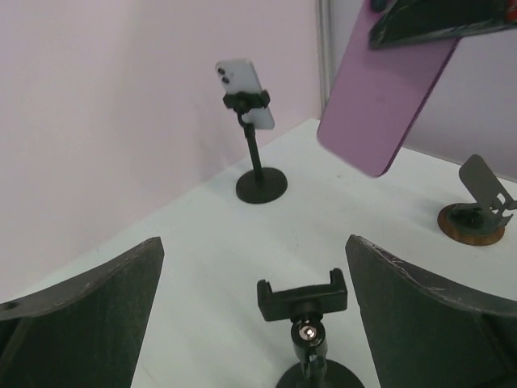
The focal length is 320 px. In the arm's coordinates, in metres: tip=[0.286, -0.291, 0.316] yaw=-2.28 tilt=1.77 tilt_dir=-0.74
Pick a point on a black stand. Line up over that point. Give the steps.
Black stand: at (303, 301)
Spot straight below the gripper: below the picture
Gap right in the picture: about 0.015 m
Gap up in the picture: about 0.043 m
Picture right, in the arm's axes = (cos(yaw), sin(yaw)) = (cos(-2.28), sin(-2.28)) = (-0.651, -0.759)
Picture up, in the arm's axes = (-sin(yaw), cos(yaw)) = (0.759, -0.651)
Move = gap right * picture right + gap up * picture up = 0.015 * (-0.651, -0.759) + 0.043 * (0.759, -0.651) = (0.023, -0.039) m
New position = tip + move = (0.286, -0.291) + (0.023, -0.039) = (0.309, -0.330) m
Distance to move = sqrt(0.023^2 + (-0.039)^2) = 0.045 m
Lined up before moving (within 0.02 m)? 0.045 >= 0.02, so no
